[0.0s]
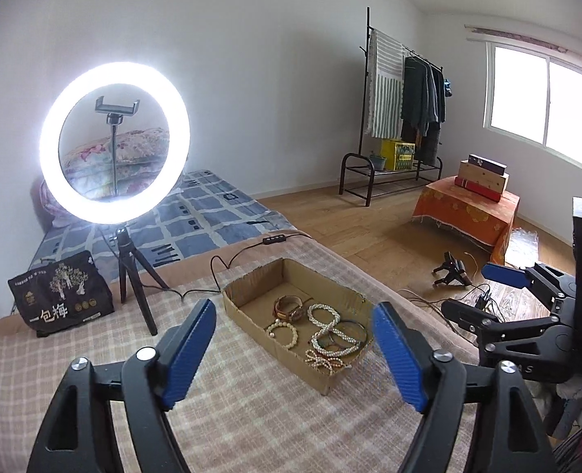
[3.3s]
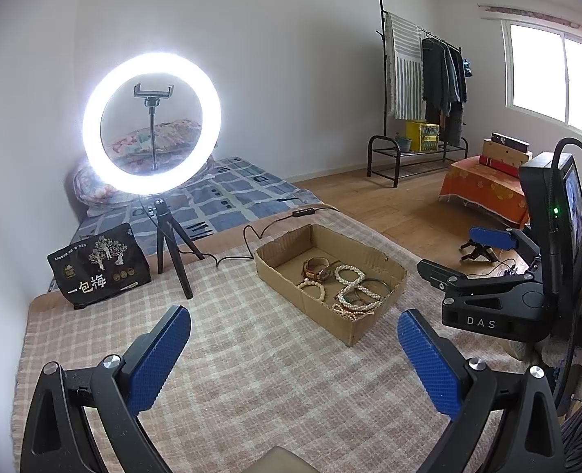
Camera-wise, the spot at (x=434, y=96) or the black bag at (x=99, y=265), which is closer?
black bag at (x=99, y=265)
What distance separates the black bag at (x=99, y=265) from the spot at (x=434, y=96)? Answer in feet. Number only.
8.2
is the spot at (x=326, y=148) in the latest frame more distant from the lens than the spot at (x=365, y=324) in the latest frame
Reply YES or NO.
YES
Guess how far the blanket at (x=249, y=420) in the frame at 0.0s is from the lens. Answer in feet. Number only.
0.9
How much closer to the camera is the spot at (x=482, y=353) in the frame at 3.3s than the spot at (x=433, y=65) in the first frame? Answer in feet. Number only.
5.3
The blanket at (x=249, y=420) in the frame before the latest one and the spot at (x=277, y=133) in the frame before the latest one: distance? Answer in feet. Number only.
6.0
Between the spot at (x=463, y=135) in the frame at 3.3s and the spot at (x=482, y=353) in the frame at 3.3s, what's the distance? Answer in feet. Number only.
10.3
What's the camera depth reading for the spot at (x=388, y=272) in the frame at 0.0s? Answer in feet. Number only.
3.8
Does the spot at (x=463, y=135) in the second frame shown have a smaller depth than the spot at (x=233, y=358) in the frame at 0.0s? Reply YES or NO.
NO
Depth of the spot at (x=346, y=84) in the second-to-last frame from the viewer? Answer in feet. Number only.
6.3
